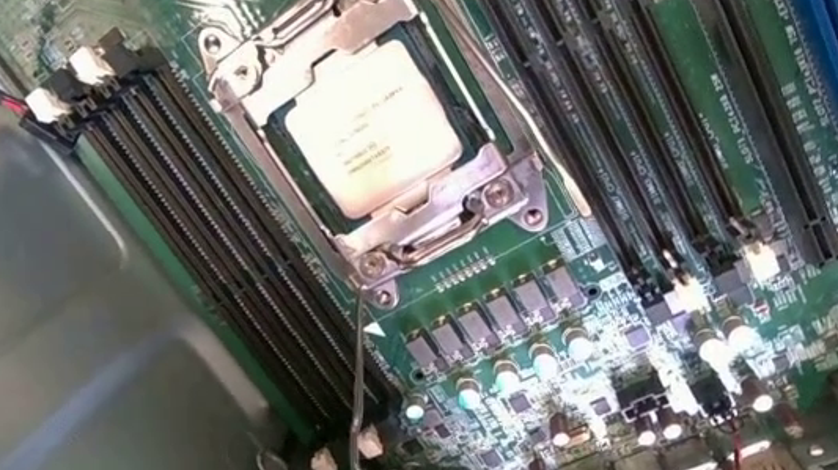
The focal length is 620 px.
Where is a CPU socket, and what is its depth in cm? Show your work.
Location: (368, 102)
Endpoints: (276, 189), (487, 58)
Span in the image = sqrt((487 - 276)^2 + (189 - 58)^2) = 248 px
True span ≈ 7.6 cm
Depth = focal length * true span / span in the image = 620 * 7.6 / 248 = 19.0 cm
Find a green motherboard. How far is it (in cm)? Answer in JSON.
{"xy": [703, 77], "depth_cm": 17.2}
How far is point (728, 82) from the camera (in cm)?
17.1
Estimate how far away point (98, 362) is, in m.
0.181
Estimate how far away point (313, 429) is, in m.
0.238
